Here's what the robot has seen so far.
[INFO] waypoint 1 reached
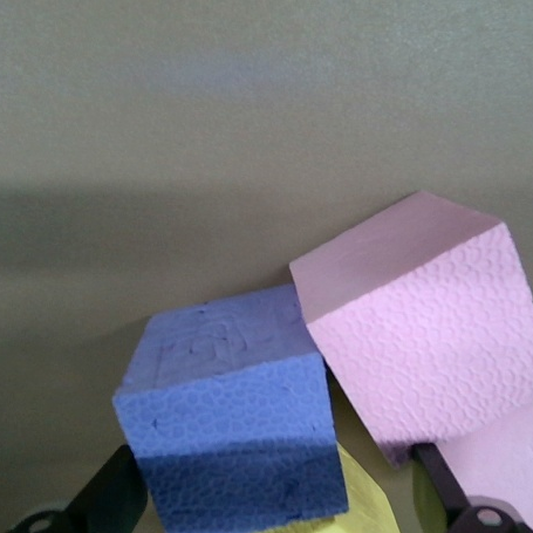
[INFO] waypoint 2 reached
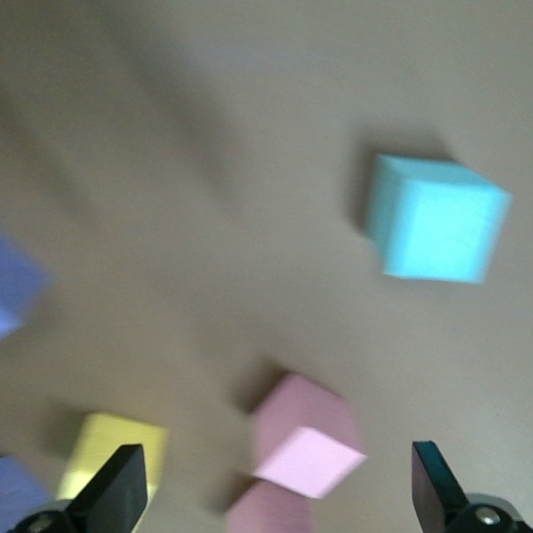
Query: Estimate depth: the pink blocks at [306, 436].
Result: About 0.330 m.
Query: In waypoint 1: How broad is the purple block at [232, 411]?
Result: About 0.057 m.
